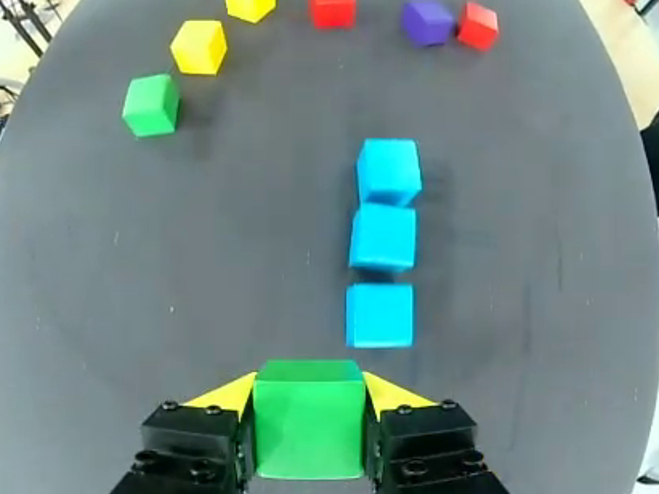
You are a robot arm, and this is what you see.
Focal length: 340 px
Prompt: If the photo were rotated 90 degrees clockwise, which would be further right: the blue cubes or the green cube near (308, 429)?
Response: The blue cubes.

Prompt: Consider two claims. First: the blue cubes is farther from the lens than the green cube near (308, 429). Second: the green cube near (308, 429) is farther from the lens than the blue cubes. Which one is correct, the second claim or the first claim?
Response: The first claim.

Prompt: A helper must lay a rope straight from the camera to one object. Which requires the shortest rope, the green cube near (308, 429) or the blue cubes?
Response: The green cube.

